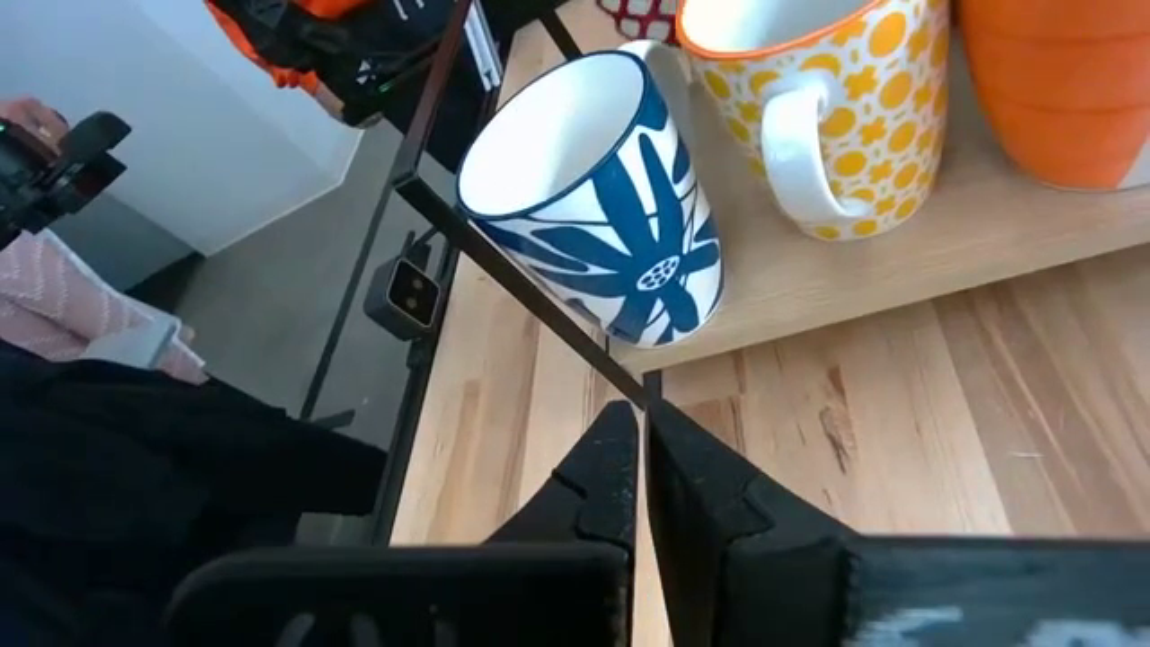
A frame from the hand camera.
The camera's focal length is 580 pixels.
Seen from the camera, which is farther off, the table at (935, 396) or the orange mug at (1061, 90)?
The table.

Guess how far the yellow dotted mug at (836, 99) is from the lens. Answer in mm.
182 mm.

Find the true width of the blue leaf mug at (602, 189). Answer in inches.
3.2 in.

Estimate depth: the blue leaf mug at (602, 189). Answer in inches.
7.5 in.

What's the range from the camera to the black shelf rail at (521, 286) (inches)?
9.1 in.

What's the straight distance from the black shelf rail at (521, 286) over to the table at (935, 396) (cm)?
17.7 cm.

